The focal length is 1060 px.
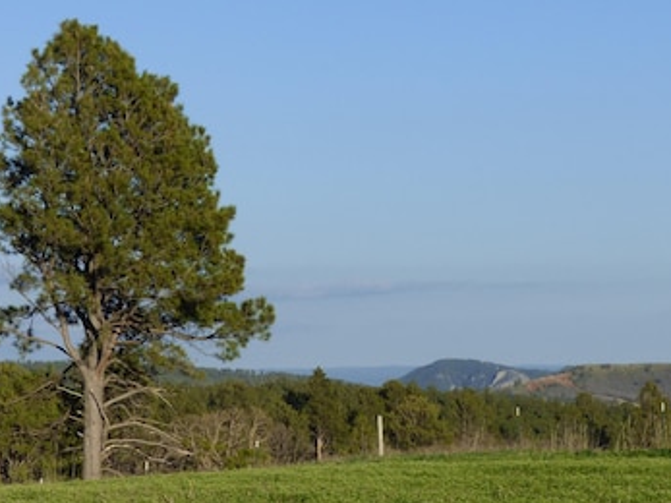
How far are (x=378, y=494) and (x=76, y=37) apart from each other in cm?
1704

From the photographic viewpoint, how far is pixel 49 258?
27608mm

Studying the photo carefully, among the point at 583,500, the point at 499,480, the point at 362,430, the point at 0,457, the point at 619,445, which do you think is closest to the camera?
the point at 583,500

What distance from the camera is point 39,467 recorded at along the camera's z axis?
4202cm

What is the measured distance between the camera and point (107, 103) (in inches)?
1110

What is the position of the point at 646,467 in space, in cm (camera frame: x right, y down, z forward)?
(572, 396, 1939)

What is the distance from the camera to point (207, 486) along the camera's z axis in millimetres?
19033

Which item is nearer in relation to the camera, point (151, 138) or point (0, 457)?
point (151, 138)

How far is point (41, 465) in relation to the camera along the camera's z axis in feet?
136

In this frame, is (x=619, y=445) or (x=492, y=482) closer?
(x=492, y=482)

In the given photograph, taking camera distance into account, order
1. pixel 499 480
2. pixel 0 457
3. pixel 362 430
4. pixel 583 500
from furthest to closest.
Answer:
pixel 362 430, pixel 0 457, pixel 499 480, pixel 583 500

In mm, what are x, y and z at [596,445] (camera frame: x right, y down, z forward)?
(6848, 5103, 27705)

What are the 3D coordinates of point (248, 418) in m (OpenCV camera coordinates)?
(-4.76, 9.15, 57.65)

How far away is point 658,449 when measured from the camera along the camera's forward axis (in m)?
23.6

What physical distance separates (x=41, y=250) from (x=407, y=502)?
1502 cm

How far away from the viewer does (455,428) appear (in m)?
70.3

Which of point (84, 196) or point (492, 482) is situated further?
point (84, 196)

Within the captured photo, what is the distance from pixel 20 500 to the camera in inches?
704

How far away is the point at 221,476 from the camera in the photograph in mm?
21365

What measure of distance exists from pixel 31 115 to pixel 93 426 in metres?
8.27

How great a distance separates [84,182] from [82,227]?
122 cm

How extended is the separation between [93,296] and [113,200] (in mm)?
2582

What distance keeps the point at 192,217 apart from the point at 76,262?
3417 millimetres
